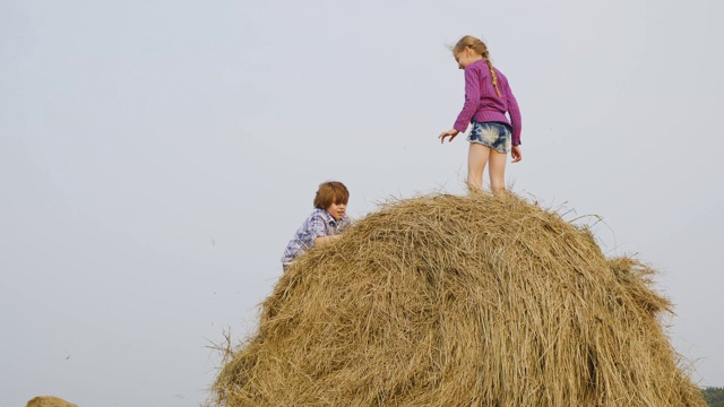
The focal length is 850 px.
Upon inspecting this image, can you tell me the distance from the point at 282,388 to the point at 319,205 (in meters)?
1.82

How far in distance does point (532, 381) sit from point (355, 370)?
1.18 meters

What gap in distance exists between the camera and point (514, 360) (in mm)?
5312

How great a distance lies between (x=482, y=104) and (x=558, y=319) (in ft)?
8.36

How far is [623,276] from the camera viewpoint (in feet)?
21.0

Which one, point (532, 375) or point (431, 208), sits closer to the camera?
point (532, 375)

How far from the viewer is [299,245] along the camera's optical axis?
277 inches

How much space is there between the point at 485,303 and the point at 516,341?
0.33 m

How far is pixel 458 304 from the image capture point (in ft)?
18.6

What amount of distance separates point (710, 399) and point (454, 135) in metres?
3.18

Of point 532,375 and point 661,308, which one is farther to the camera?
point 661,308

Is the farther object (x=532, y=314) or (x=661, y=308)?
(x=661, y=308)

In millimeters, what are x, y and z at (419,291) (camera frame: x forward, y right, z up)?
(5941, 398, -611)

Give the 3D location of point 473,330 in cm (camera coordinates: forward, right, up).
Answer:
(552, 72, -82)

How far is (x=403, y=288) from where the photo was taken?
599cm

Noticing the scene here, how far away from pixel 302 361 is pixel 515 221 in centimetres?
180

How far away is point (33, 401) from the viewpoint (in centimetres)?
859

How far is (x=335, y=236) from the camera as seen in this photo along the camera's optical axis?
6676mm

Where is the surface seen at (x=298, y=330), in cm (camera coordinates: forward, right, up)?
(621, -47, -93)

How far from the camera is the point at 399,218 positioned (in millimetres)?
6336

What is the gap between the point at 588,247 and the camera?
628cm
